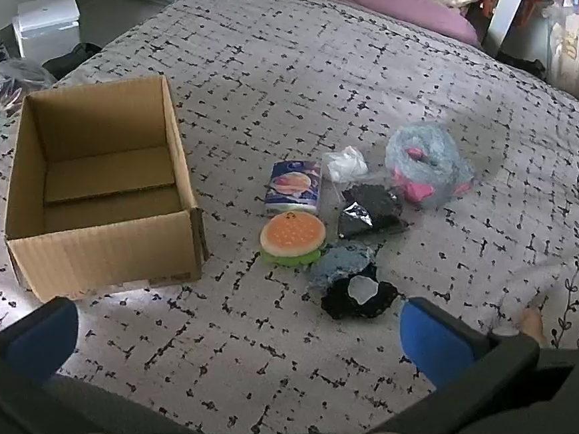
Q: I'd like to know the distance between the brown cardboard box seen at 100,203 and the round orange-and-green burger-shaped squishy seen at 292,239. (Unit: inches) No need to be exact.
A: 8
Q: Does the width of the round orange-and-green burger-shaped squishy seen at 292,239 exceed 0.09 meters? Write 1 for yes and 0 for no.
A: 0
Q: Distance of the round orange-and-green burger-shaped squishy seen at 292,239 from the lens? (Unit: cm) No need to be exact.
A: 43
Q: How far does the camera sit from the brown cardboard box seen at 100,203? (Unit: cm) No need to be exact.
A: 49
